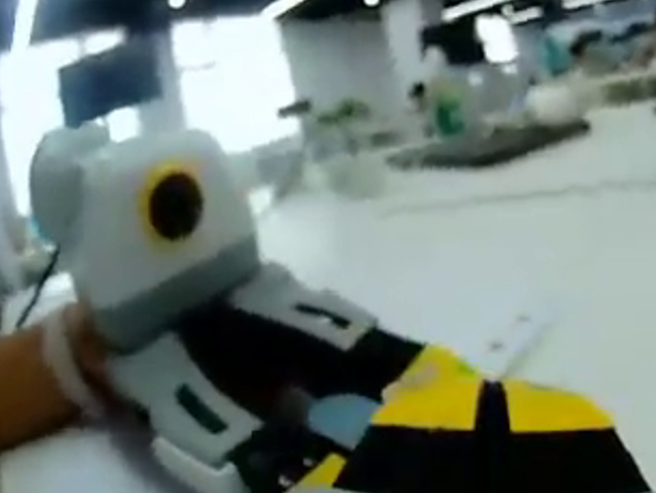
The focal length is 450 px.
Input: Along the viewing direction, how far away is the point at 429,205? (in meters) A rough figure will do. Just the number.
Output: 0.50
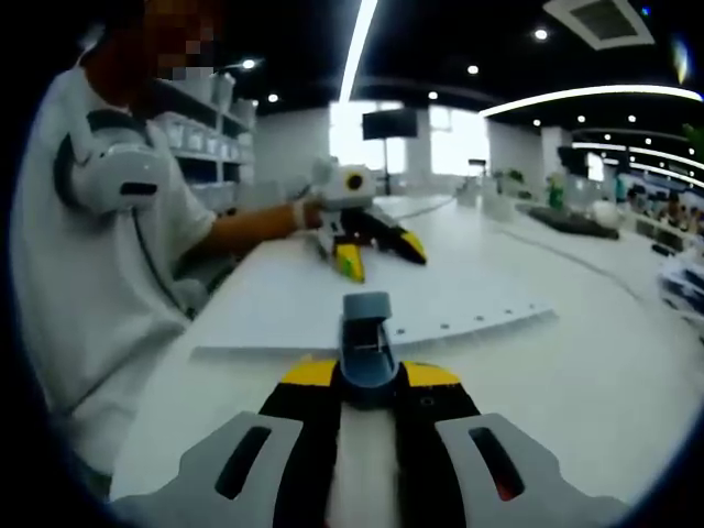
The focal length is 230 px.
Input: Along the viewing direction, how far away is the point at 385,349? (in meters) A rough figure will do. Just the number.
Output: 0.11
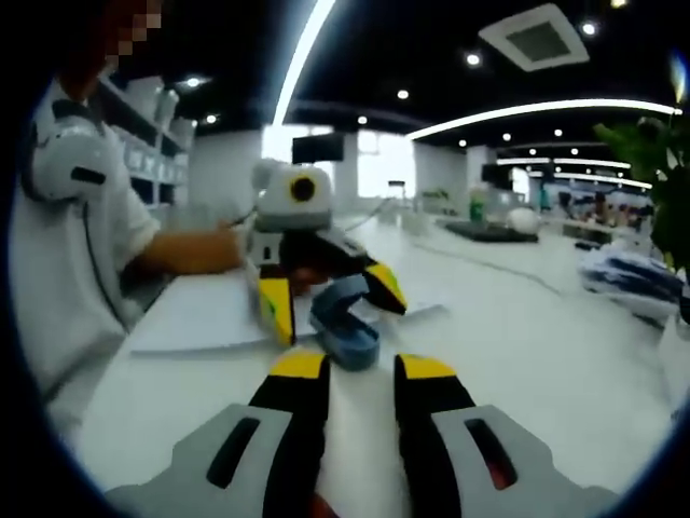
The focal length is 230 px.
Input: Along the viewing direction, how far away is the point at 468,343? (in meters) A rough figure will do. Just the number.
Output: 0.15
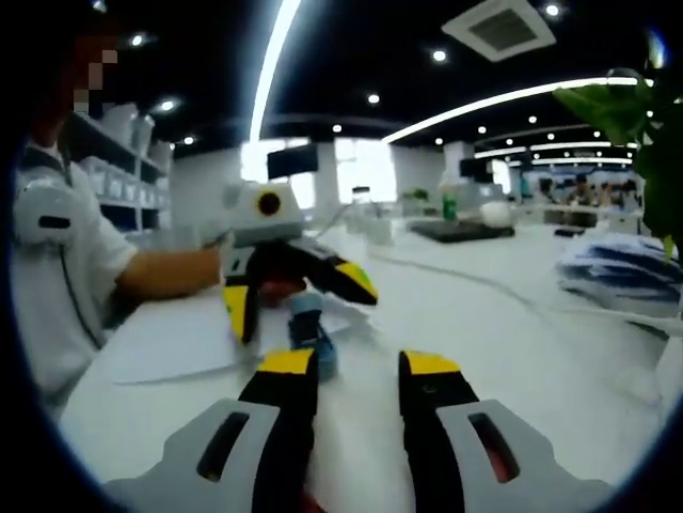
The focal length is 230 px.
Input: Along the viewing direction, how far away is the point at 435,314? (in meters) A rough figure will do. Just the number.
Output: 0.20
